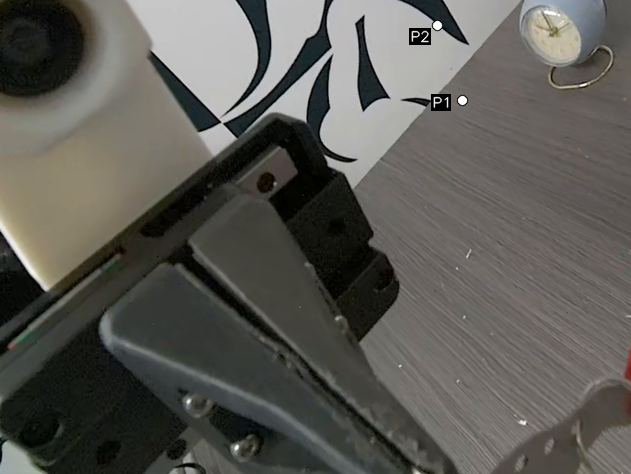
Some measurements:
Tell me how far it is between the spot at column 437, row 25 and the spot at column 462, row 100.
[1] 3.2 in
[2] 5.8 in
[2] 5.8 in

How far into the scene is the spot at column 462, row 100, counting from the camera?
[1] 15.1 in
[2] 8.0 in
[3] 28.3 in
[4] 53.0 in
[3] 28.3 in

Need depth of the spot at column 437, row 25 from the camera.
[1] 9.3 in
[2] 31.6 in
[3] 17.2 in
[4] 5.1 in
[2] 31.6 in

